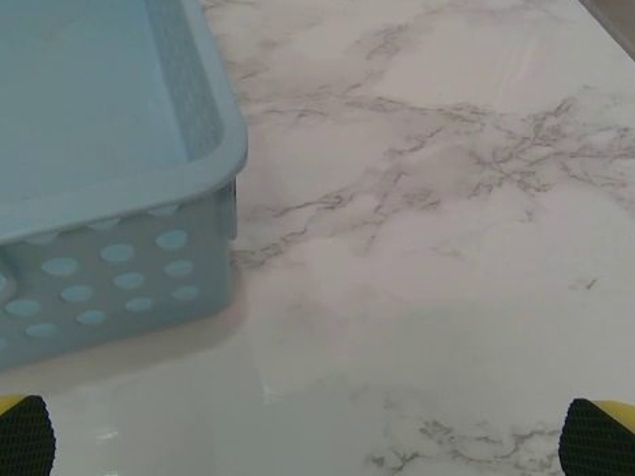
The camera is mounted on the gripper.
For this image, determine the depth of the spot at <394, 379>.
18.3 centimeters.
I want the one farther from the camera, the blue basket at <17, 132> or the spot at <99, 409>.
The blue basket at <17, 132>.
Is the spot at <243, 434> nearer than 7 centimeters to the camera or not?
Nope.
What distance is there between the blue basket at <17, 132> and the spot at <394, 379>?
19.5 centimeters.
